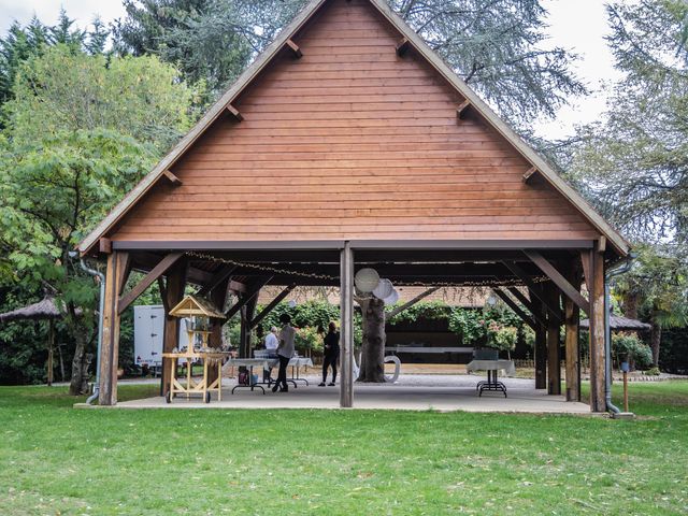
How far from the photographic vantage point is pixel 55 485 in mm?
8211

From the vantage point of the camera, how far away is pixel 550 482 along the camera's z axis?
8.57 m

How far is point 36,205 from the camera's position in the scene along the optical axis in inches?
655

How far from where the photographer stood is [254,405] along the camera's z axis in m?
15.2

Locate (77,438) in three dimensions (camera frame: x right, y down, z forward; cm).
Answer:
(-333, 226, 1111)

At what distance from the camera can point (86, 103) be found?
89.1ft

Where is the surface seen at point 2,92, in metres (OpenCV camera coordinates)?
(-12.71, -6.14, 33.03)

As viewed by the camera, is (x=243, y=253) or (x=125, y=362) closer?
(x=243, y=253)

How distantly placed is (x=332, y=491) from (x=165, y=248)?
7.92 m

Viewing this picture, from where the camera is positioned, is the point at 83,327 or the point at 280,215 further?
the point at 83,327

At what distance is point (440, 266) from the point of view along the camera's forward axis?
20562 mm

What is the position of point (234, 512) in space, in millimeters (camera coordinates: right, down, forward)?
(-882, 2055, 7172)

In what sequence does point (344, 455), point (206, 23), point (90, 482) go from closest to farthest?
point (90, 482), point (344, 455), point (206, 23)

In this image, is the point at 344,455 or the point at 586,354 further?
the point at 586,354

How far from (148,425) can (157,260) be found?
610 centimetres

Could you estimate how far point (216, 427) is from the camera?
12.1 m

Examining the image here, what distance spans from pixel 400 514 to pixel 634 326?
68.2 feet

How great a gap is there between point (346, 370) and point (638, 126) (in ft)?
26.5

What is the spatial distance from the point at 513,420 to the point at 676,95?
26.5 ft

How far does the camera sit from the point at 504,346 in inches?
1221

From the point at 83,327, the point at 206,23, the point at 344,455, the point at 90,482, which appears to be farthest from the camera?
the point at 206,23

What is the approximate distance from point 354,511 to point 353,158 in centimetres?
866

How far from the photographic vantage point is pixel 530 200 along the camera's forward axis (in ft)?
48.1
